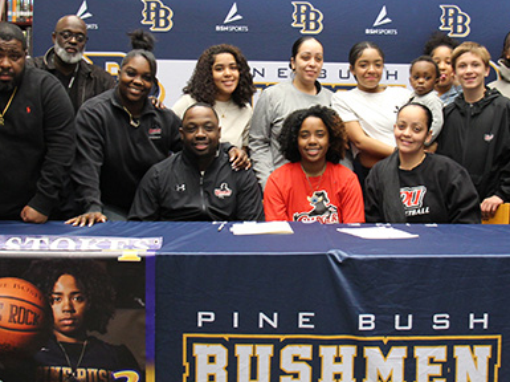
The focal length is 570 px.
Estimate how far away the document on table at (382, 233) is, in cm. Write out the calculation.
Endpoints: (336, 229), (418, 236)
Physical size ≈ 27.1 cm
Size in the image = √((418 − 336)² + (236 − 229)²) = 82 px
Depth = focal length × physical size ÷ size in the image = 570 × 27.1 ÷ 82 = 188.4 cm
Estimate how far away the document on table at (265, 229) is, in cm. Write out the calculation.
Endpoints: (230, 229), (291, 227)
Physical size ≈ 20.8 cm
Size in the image = √((291 − 230)² + (229 − 227)²) = 61 px
Depth = focal length × physical size ÷ size in the image = 570 × 20.8 ÷ 61 = 194.4 cm
